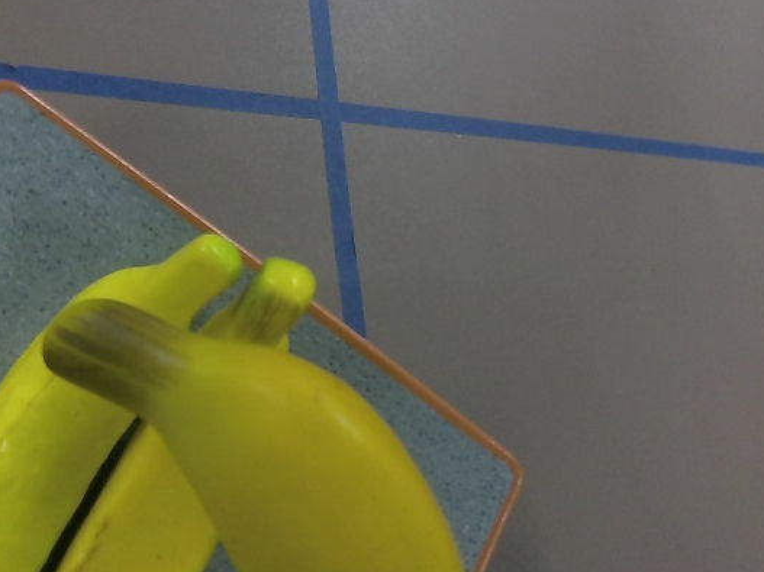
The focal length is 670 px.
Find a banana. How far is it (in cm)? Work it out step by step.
Location: (331, 524)
Edges: (209, 514), (354, 392)
Span in pixels = sqrt((354 - 209)^2 + (514 - 392)^2) = 189 px
Real span: about 3.4 cm
Depth = focal length * real span / span in pixels = 670 * 3.4 / 189 = 12.1 cm
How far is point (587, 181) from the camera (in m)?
0.367
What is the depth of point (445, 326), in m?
0.308
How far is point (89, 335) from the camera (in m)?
0.129
